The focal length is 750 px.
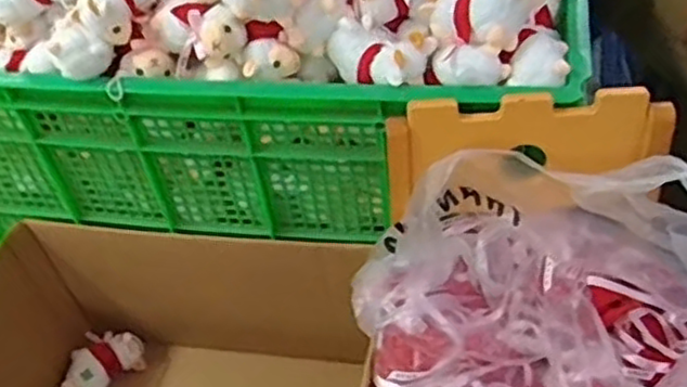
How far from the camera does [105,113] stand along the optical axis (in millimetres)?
868

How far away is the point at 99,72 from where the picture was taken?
83.7 cm

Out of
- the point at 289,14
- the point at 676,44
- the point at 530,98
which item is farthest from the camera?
the point at 676,44

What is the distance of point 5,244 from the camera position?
1.031m

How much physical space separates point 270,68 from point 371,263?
24.1 cm

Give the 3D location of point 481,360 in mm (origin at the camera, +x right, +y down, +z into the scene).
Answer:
(140, 169, 745)

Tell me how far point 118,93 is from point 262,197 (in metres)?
0.216

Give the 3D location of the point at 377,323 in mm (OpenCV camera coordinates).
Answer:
(38, 143, 813)

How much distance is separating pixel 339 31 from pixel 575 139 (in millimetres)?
275

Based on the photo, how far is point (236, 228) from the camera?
0.989 m

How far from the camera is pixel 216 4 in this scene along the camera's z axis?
0.815 metres

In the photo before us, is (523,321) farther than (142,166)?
No

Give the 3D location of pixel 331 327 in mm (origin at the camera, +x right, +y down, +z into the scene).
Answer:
(-17, 199, 1095)

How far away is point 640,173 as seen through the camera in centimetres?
65.4

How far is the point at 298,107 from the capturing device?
0.819 metres

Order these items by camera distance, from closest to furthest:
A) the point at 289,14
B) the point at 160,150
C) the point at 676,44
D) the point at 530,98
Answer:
the point at 530,98
the point at 289,14
the point at 160,150
the point at 676,44

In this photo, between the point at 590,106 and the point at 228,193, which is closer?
the point at 590,106

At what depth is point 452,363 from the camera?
0.747 m

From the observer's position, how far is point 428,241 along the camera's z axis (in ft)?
2.440

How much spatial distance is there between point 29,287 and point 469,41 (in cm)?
69.1

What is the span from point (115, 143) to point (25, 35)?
0.518 ft

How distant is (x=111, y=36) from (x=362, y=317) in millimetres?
405

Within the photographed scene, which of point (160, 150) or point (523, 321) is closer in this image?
point (523, 321)
